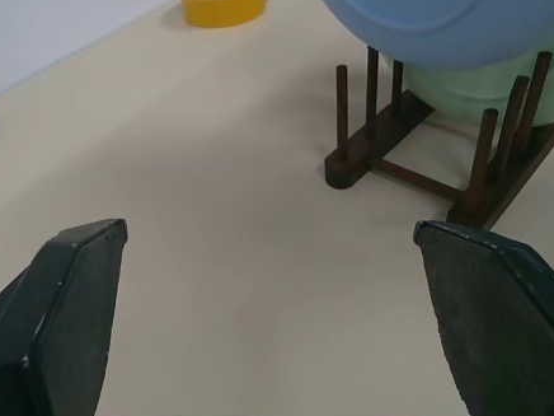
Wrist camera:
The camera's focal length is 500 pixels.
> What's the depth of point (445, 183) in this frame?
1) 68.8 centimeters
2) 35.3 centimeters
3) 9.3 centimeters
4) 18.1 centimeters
2)
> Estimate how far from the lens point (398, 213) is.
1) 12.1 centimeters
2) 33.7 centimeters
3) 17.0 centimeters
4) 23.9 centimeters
2)
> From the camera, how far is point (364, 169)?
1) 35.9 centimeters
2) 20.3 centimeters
1)
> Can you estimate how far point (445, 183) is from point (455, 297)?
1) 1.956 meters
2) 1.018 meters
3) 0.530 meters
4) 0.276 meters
4)
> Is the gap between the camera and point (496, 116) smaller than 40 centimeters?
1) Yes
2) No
1)
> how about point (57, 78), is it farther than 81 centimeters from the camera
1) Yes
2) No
2)
